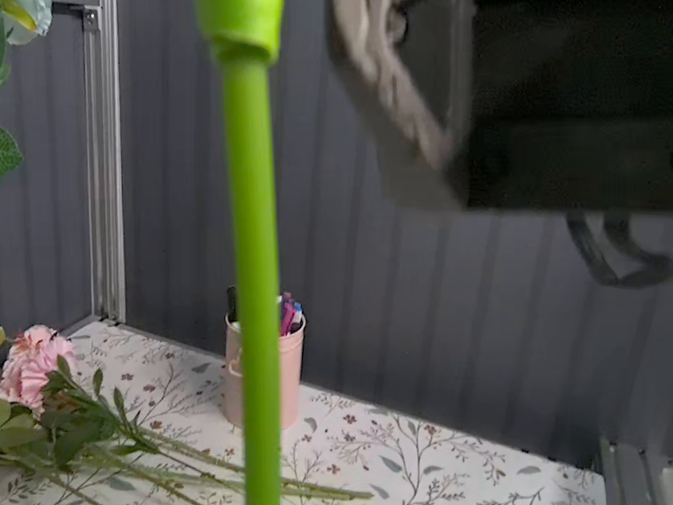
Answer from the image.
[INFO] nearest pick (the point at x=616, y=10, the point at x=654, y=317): the point at x=616, y=10
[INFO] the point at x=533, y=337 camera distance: 76.2 cm
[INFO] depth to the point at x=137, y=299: 92.6 cm
